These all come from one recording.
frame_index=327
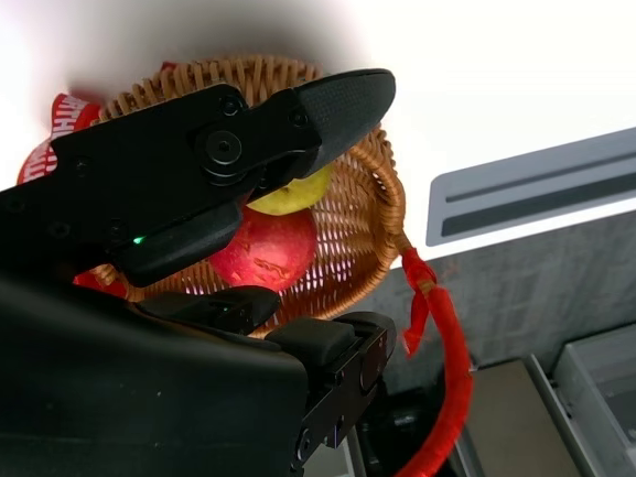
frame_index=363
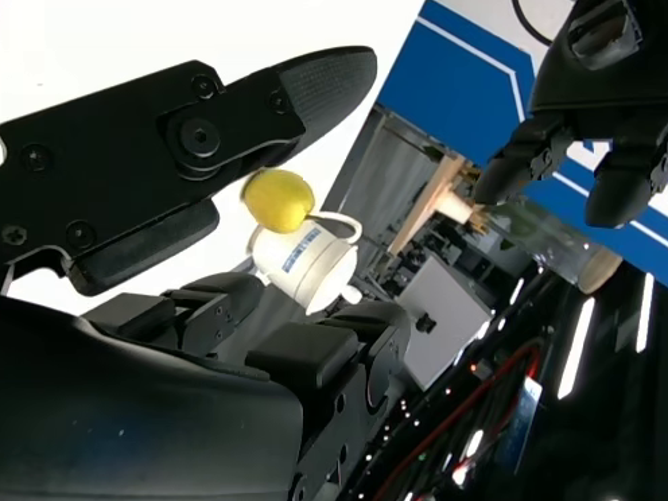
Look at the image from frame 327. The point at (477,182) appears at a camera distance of 38.0cm.
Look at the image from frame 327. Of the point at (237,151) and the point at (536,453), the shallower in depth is the point at (237,151).
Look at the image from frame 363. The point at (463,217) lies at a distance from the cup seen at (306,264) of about 112.6cm.
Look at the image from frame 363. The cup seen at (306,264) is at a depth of 56.0cm.
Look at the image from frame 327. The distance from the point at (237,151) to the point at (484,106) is 27.7cm.
